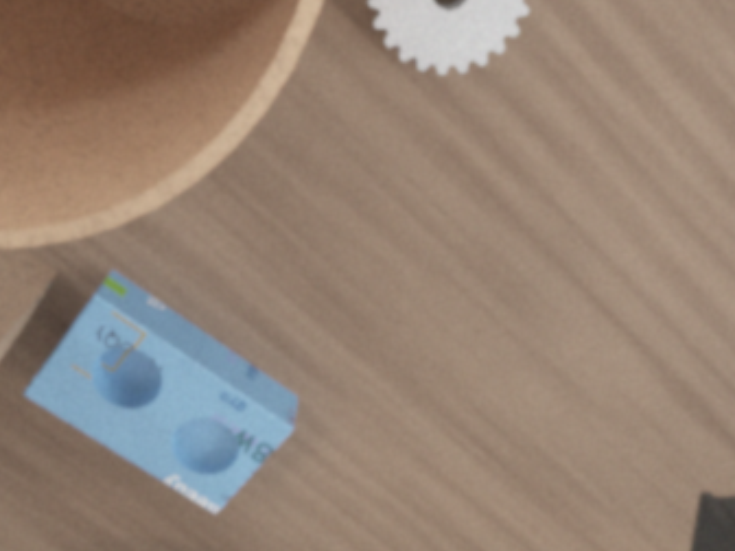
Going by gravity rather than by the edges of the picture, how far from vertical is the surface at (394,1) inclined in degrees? 90
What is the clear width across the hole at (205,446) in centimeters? 2
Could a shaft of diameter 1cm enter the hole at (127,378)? Yes.
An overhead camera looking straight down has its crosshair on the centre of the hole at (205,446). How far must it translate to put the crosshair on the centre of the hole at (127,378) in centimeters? 3
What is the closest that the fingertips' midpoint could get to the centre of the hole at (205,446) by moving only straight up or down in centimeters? 7
